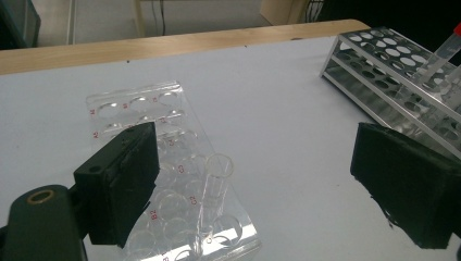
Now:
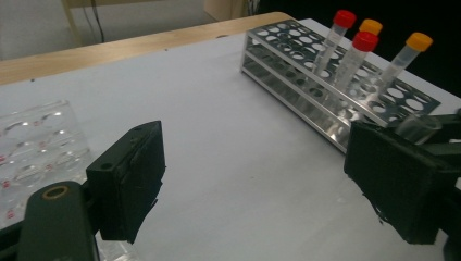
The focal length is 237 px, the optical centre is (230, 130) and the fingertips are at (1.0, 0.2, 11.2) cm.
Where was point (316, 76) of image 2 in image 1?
[421, 90]
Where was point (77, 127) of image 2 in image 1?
[190, 108]
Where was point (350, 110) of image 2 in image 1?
[455, 132]
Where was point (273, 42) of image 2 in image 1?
[367, 49]
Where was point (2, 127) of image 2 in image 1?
[128, 100]
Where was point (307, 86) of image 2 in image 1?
[401, 99]
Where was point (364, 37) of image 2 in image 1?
out of view
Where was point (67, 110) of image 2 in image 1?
[179, 91]
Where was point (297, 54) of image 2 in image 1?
[395, 64]
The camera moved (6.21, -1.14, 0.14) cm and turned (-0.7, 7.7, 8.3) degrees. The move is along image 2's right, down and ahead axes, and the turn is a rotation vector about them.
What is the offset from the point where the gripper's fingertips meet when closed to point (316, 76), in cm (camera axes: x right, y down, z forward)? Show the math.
In image 1: (421, 90)
Lens distortion: small
With the camera's turn undone = (421, 90) rotated by (0.7, -7.7, -8.3) degrees = (367, 68)
Parallax in x = 367 - 316 = 51 px
Pixels from centre = 367 - 230 = 137 px
Depth = (focal length * move right - pixels from centre * move ahead) / parallax = (237 * 6.21 - 137 * 0.14) / 51 = (1471.77 - 19.18) / 51 = 1452.59 / 51 = 28.5 cm
Right of the camera = (x - centre x) * depth / focal length = (316 - 230) * 28.5 / 237 = 10.3 cm
Down from the camera = (y - centre y) * depth / focal length = (76 - 130) * 28.5 / 237 = -6.5 cm
Offset = (right, down, depth) - fingertips = (10.3, -6.5, 28.5) - (1.0, 0.2, 11.2) = (9.3, -6.7, 17.3) cm
Would closing now pinch that exact spot? no
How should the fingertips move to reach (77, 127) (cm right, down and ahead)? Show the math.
In image 1: (190, 108)
Lens distortion: small
With the camera's turn undone = (190, 108) rotated by (0.7, -7.7, -8.3) degrees = (153, 113)
Parallax in x = 153 - 77 = 76 px
Pixels from centre = 153 - 230 = -77 px
Depth = (focal length * move right - pixels from centre * move ahead) / parallax = (237 * 6.21 - (-77) * 0.14) / 76 = (1471.77 - (-10.78)) / 76 = 1482.55 / 76 = 19.5 cm
Right of the camera = (x - centre x) * depth / focal length = (77 - 230) * 19.5 / 237 = -12.6 cm
Down from the camera = (y - centre y) * depth / focal length = (127 - 130) * 19.5 / 237 = -0.2 cm
Offset = (right, down, depth) - fingertips = (-12.6, -0.2, 19.5) - (1.0, 0.2, 11.2) = (-13.6, -0.4, 8.3) cm
Would closing now pinch that exact spot? no
